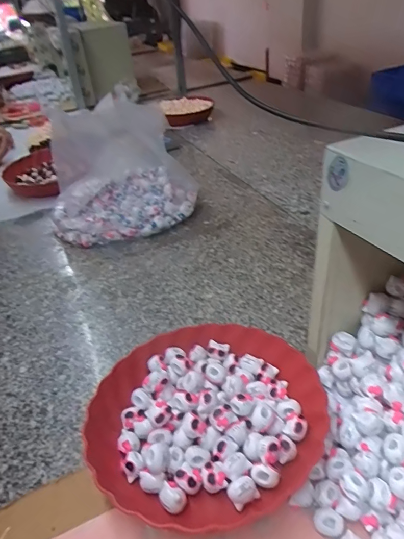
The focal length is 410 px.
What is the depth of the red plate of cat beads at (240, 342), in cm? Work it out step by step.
Edge pixels: (84, 427), (329, 427)
Actual size ≈ 27.0 cm
Size in the image = 329 - 84 = 245 px
Distance from the camera = focal length × actual size / size in the image = 410 × 27.0 / 245 = 45.2 cm
